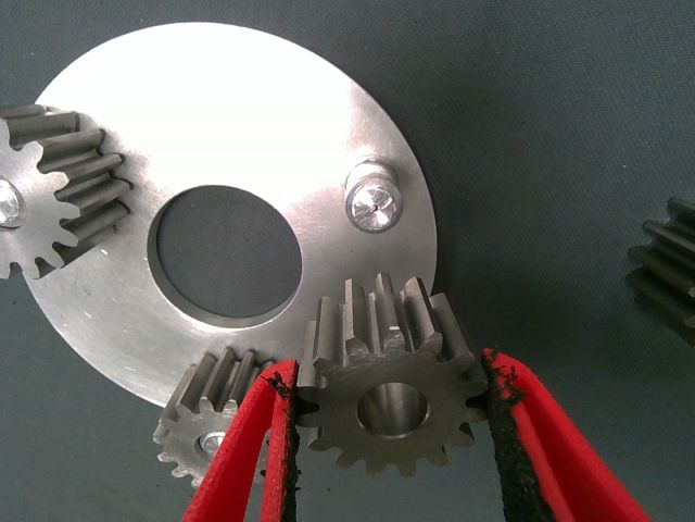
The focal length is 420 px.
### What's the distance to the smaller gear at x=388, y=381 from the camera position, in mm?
83 mm.

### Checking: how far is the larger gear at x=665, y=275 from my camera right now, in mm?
129 mm.

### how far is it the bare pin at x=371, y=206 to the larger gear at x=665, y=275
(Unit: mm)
97 mm.

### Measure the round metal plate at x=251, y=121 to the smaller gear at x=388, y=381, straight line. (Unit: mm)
80 mm.

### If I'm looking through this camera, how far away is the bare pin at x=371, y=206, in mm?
105 mm.

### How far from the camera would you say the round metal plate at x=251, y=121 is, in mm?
118 mm.

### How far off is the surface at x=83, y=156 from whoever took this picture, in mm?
112 mm.

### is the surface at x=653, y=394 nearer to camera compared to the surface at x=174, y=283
No.

